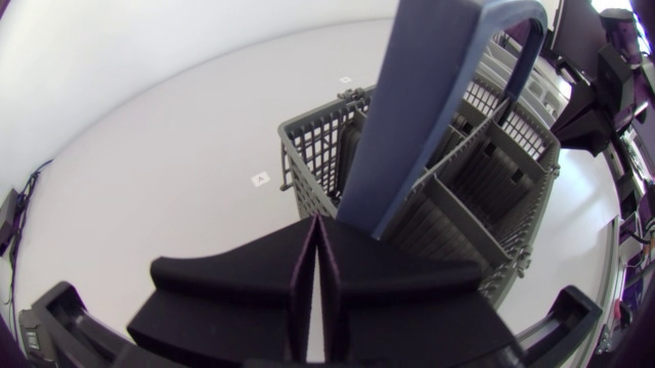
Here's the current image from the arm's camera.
Q1. Where along the depth axis is the surface at x=246, y=173, counting from the camera? [cm]
A1. 25.9 centimeters

Q2. how far between the surface at x=316, y=353 and the surface at x=246, y=173
[cm]
A2. 20.2 centimeters

Q3. Which is farther from the spot the photo was taken from, the surface at x=223, y=39 or the surface at x=254, y=135?
A3. The surface at x=223, y=39

Q4. Depth to the surface at x=316, y=353, please. [cm]
A4. 14.5 centimeters

